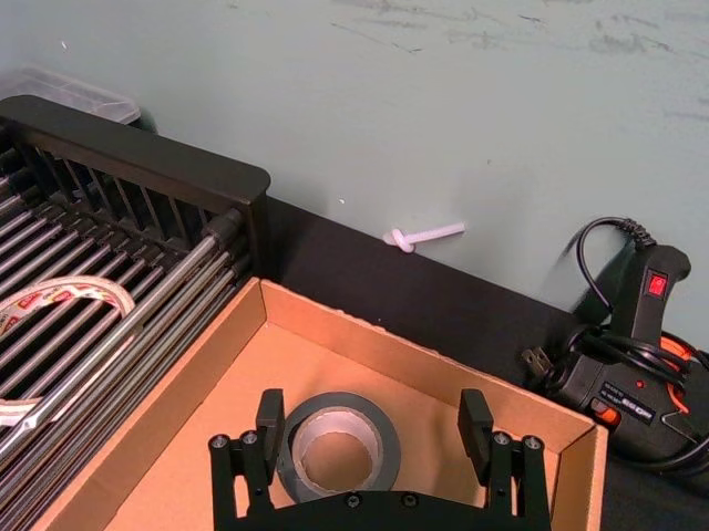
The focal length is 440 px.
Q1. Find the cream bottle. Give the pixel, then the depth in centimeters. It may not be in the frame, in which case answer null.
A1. null

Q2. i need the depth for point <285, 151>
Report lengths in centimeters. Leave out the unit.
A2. 34

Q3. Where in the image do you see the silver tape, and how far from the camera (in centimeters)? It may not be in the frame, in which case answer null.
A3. <332, 403>, 23 centimeters

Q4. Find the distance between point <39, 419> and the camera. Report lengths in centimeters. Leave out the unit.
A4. 16

